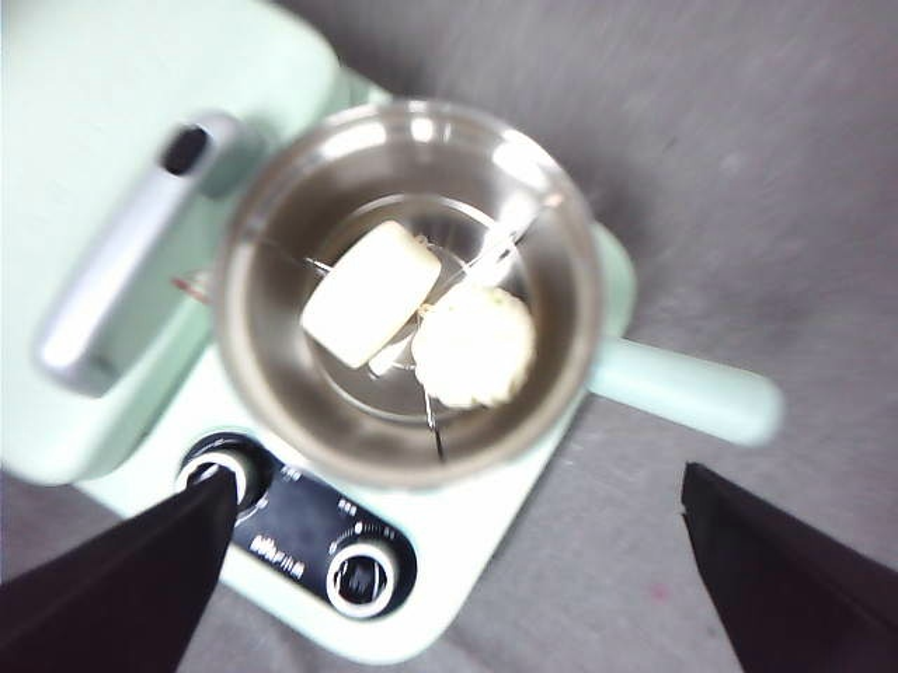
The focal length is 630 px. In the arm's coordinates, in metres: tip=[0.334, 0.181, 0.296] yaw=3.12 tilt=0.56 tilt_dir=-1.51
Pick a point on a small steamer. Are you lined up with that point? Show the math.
Small steamer: at (409, 288)
Going straight down, the gripper lands at: (474, 472)
Error right in the image ≈ -0.029 m
Error up in the image ≈ 0.073 m
Image right, in the arm's axes = (cos(yaw), sin(yaw)) = (cos(3.12), sin(3.12)) = (-1.000, 0.022)
Image up, in the arm's axes = (-sin(yaw), cos(yaw)) = (-0.022, -1.000)
Move = error right × image right + error up × image up = -0.029 × (-1.000, 0.022) + 0.073 × (-0.022, -1.000) = (0.027, -0.074) m
New position = tip + move = (0.334, 0.181) + (0.027, -0.074) = (0.361, 0.107) m
Distance to move = √(0.027² + (-0.074)²) = 0.079 m
Lined up (within 0.02 m)? 0.079 ≥ 0.02, so no
